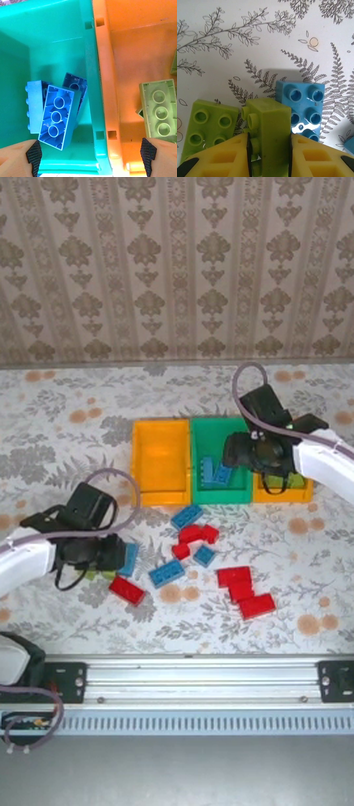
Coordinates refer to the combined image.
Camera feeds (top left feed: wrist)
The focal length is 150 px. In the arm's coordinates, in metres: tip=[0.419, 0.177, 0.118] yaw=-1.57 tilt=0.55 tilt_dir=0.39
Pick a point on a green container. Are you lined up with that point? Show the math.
Green container: pixel (2, 75)
Where the gripper would land: (97, 137)
Error right in the image ~ -0.104 m
Error up in the image ~ 0.057 m
Image right, in the arm's axes = (cos(yaw), sin(yaw)) = (cos(-1.57), sin(-1.57)) = (0.001, -1.000)
Image up, in the arm's axes = (-sin(yaw), cos(yaw)) = (1.000, 0.001)
Move = error right * image right + error up * image up = -0.104 * (0.001, -1.000) + 0.057 * (1.000, 0.001) = (0.057, 0.104) m
New position = tip + move = (0.419, 0.177) + (0.057, 0.104) = (0.476, 0.281) m
Distance to move = sqrt(0.057**2 + 0.104**2) = 0.119 m
Lined up (within 0.02 m)? 0.119 >= 0.02, so no
